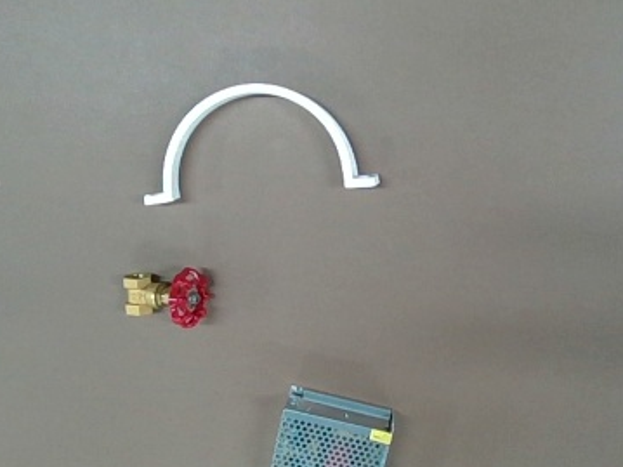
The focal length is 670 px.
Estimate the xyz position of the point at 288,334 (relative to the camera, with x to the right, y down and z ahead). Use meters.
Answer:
(-0.020, 0.092, 0.609)

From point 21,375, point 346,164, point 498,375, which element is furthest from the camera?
point 21,375

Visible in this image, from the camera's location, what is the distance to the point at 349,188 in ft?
1.907

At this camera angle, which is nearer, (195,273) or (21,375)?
(195,273)

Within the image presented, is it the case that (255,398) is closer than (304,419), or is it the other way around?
(304,419)

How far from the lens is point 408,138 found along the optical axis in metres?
0.569

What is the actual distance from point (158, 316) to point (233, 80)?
22.1 cm

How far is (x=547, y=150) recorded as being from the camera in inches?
21.92

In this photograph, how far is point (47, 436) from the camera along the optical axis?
2.146 feet

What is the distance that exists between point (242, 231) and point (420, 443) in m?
0.255

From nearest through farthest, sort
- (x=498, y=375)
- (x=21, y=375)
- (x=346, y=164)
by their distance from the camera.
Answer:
(x=346, y=164)
(x=498, y=375)
(x=21, y=375)

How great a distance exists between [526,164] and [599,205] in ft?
0.238

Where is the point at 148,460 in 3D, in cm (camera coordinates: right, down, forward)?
(-15.6, 21.9, 64.6)

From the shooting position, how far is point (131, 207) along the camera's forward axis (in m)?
0.608

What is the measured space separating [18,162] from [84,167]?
6.0 cm

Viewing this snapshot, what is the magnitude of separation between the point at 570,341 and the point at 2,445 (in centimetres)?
54.7

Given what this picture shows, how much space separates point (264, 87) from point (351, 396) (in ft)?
0.929

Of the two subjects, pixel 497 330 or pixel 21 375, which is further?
pixel 21 375

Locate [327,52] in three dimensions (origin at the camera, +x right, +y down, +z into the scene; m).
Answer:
(0.014, -0.149, 0.567)

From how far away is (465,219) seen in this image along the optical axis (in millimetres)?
574

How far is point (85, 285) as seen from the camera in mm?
625

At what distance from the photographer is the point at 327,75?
1.869 feet

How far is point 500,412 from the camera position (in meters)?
0.596
